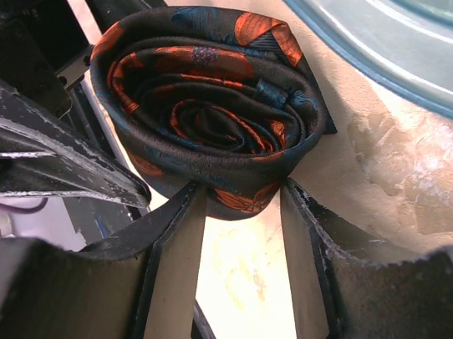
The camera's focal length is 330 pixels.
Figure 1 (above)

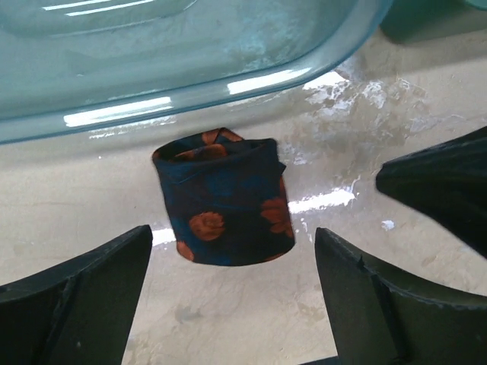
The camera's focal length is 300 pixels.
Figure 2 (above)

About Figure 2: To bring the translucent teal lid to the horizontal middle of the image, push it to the right.
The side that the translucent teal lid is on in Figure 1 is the right.
